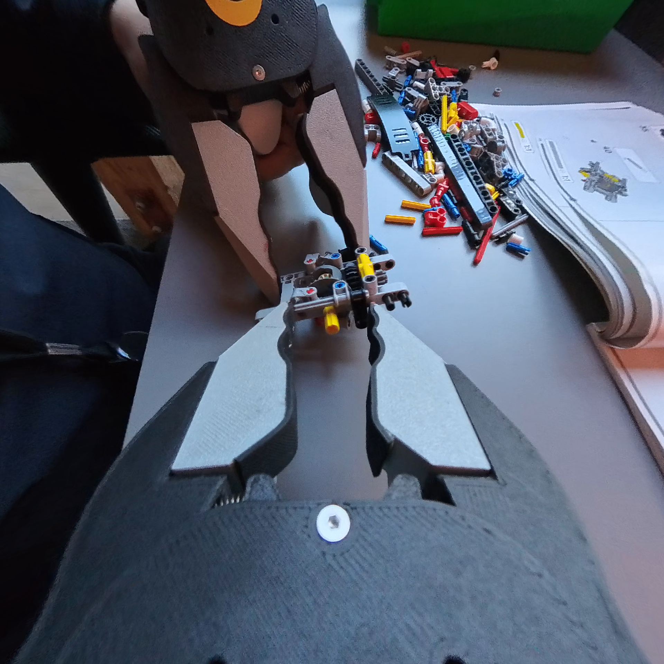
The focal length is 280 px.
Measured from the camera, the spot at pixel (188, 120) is 5.1 in away.
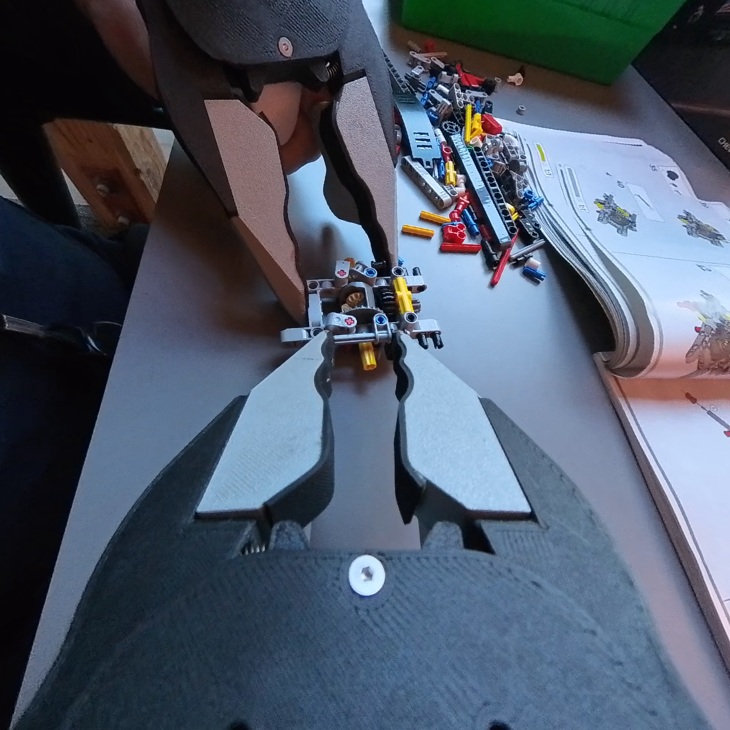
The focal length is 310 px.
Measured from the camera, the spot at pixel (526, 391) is 7.4 in away.
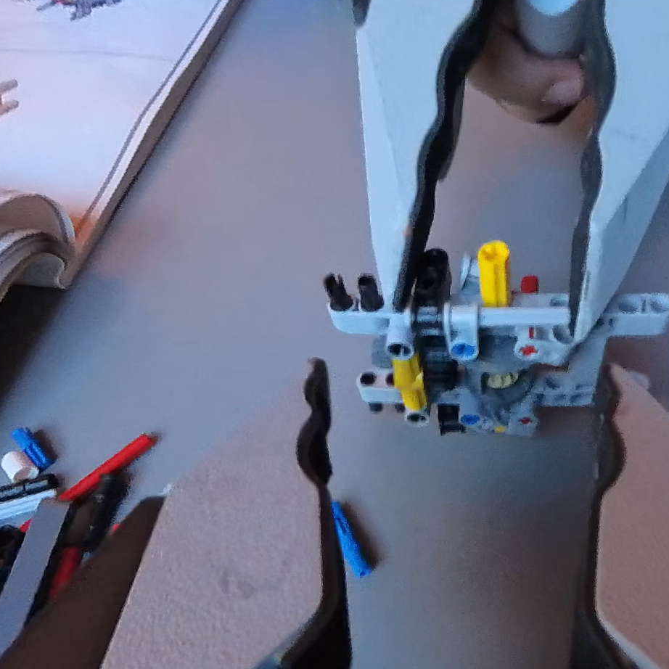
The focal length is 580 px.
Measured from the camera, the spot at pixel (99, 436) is 8.4 in away.
